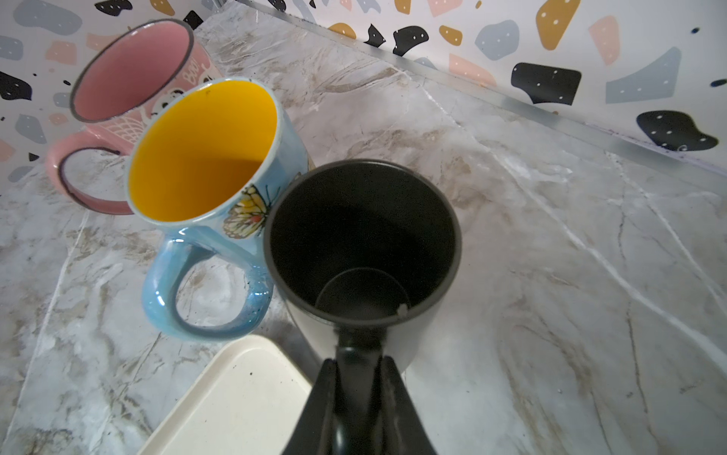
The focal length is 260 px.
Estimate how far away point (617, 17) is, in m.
0.18
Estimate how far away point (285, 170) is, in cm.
12.5
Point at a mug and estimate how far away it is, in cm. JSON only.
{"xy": [220, 154], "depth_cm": 16.9}
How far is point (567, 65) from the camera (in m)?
0.22
